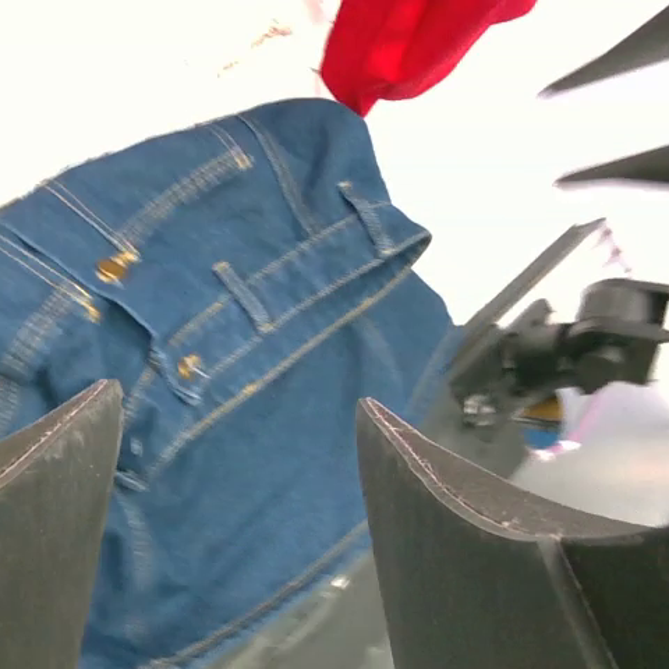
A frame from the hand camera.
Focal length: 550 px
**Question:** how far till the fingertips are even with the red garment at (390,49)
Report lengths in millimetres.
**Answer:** Roughly 321 millimeters.

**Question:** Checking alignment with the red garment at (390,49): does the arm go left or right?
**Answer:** Right.

